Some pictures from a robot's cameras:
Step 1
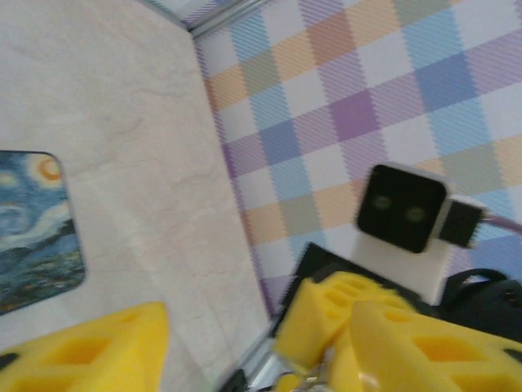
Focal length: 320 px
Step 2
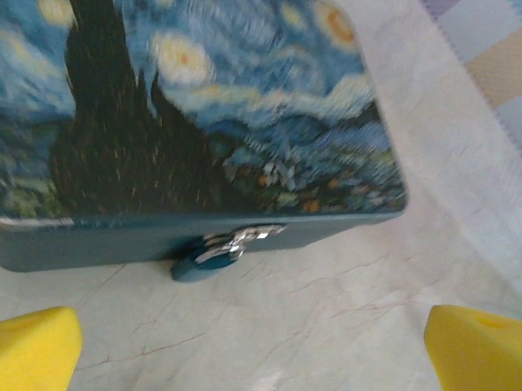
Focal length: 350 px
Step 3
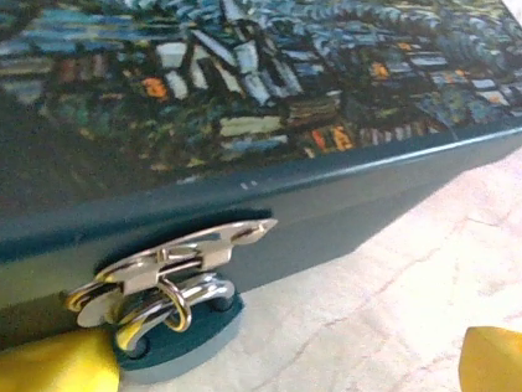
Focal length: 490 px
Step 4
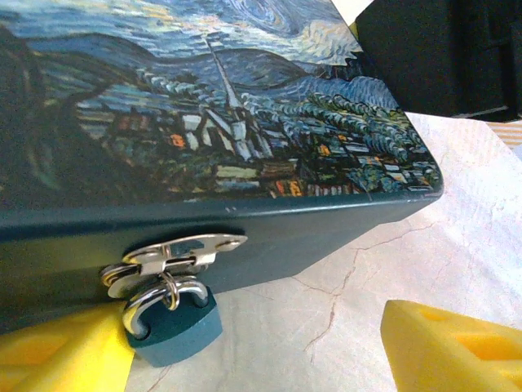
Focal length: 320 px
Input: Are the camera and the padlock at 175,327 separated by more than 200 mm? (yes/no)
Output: No.
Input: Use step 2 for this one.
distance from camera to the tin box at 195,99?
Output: Roughly 118 mm.
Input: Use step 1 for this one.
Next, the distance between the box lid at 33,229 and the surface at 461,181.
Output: Roughly 679 mm.
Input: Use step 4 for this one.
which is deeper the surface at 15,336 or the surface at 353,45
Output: The surface at 353,45.
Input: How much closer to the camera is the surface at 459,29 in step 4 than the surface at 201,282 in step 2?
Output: 65 mm.
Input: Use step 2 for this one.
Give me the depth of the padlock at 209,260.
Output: Roughly 150 mm.
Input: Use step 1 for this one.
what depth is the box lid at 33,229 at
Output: Roughly 267 mm.
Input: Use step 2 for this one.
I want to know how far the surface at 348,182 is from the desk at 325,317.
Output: Roughly 102 mm.
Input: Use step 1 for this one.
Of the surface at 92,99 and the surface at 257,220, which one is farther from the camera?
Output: The surface at 257,220.
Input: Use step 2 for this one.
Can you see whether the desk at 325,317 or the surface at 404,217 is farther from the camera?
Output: The surface at 404,217.
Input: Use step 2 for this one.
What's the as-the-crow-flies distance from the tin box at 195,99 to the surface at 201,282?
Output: Roughly 97 mm.
